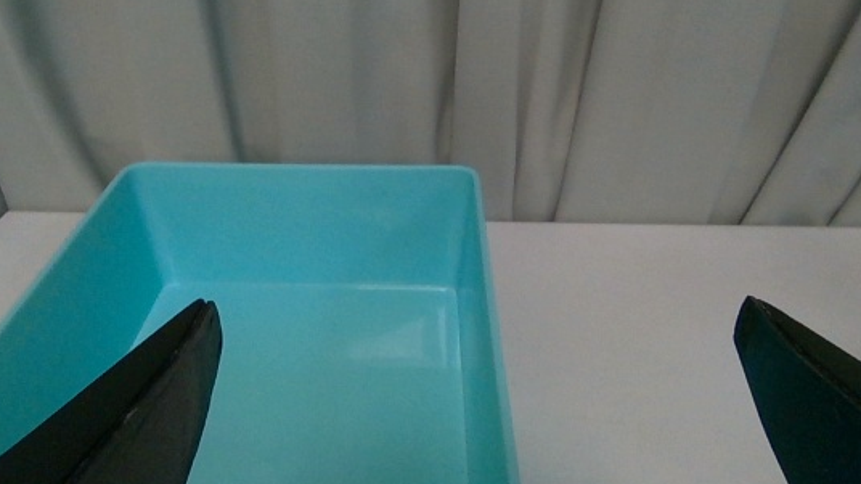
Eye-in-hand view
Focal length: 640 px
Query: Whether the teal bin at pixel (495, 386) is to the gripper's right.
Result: yes
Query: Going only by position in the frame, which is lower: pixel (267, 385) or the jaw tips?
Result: pixel (267, 385)
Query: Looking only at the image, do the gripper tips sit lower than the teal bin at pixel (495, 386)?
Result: no
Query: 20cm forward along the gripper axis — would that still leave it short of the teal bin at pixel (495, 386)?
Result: no
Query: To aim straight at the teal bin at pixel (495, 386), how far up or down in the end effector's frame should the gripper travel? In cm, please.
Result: down 14.9cm
